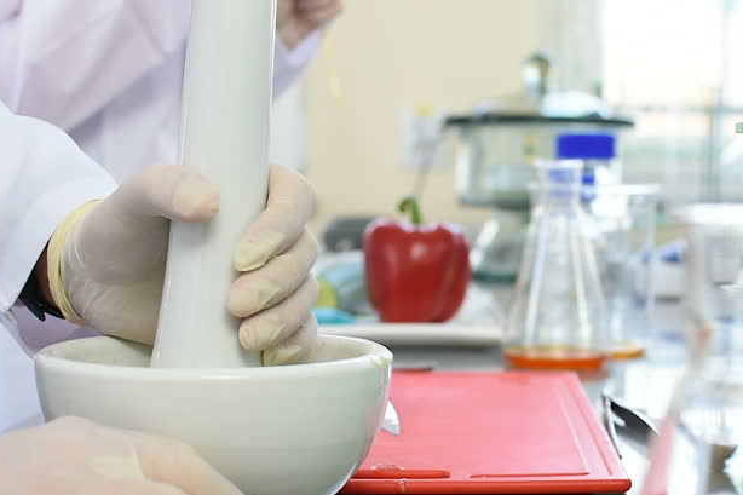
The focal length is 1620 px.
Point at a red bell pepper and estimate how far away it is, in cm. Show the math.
Position in the image: (415, 268)
Opposite edges: (399, 203), (439, 322)
Apparent size = sqrt((439 - 399)^2 + (322 - 203)^2) = 126 px
Actual size: about 12.4 cm
Depth = focal length * actual size / apparent size = 1620 * 12.4 / 126 = 159.4 cm
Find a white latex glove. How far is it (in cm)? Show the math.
Position in the image: (136, 260)
Opposite edges: (49, 251), (310, 270)
Apparent size = sqrt((310 - 49)^2 + (270 - 251)^2) = 262 px
Actual size: about 14.2 cm
Depth = focal length * actual size / apparent size = 1620 * 14.2 / 262 = 87.8 cm
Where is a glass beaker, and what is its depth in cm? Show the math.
Position in the image: (557, 282)
Opposite edges: (557, 367), (562, 161)
Apparent size = sqrt((562 - 557)^2 + (367 - 161)^2) = 206 px
Actual size: about 17.4 cm
Depth = focal length * actual size / apparent size = 1620 * 17.4 / 206 = 136.8 cm
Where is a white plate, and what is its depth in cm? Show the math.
Position in the image: (420, 334)
Opposite edges: (321, 329), (500, 337)
Apparent size = sqrt((500 - 321)^2 + (337 - 329)^2) = 179 px
Actual size: about 15.8 cm
Depth = focal length * actual size / apparent size = 1620 * 15.8 / 179 = 143.0 cm
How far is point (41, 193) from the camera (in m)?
1.037
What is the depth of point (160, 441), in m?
0.768
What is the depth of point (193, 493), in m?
0.764
